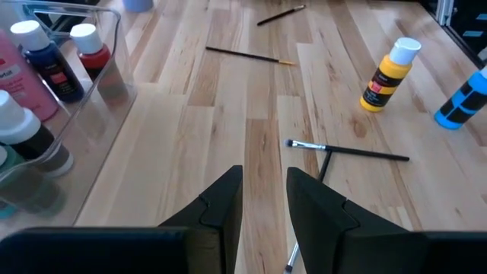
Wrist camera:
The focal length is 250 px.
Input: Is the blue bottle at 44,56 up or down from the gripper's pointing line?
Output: up
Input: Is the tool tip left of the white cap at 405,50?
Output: yes
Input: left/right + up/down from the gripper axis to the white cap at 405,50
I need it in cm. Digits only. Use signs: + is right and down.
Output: (17.3, -5.5)
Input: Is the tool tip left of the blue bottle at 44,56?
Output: no
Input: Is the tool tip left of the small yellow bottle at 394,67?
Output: yes
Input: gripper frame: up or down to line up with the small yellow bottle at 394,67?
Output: up
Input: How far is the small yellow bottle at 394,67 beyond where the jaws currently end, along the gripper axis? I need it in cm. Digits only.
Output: 21.2
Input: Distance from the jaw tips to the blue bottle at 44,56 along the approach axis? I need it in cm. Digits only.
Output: 19.7
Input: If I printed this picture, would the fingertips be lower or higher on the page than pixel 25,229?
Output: higher
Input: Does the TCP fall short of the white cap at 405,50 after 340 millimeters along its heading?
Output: no
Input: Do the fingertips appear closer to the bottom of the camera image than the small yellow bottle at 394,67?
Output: yes
